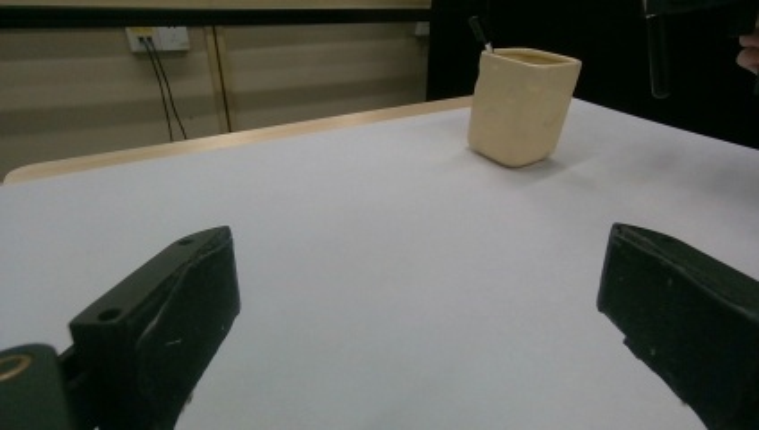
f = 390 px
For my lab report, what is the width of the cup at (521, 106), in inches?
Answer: 3.8 in.
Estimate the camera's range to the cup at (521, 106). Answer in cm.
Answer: 37.8 cm.
